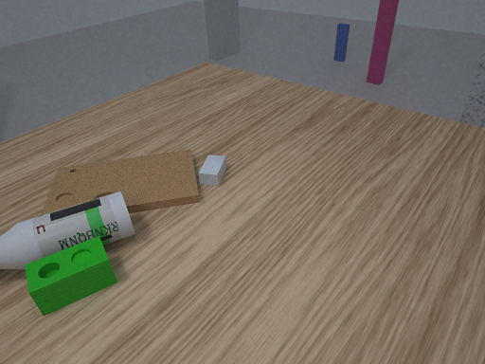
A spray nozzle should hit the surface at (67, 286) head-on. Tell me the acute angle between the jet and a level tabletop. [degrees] 0°
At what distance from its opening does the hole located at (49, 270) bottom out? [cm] 1.1 centimeters
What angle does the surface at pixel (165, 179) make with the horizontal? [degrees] 0°
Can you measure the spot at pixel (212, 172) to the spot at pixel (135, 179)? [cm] 10.8 centimeters
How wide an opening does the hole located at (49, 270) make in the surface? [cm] 1.9 centimeters
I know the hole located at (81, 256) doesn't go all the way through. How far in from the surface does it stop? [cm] 0.4 centimeters
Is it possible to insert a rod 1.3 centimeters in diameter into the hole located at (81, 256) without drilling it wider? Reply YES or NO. YES
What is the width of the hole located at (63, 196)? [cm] 2.0 centimeters
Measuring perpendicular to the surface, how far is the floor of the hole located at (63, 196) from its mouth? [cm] 0.4 centimeters
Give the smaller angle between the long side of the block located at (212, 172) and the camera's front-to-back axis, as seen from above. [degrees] 14°
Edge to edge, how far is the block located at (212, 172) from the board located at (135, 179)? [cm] 0.4 centimeters
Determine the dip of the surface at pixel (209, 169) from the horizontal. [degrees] 2°
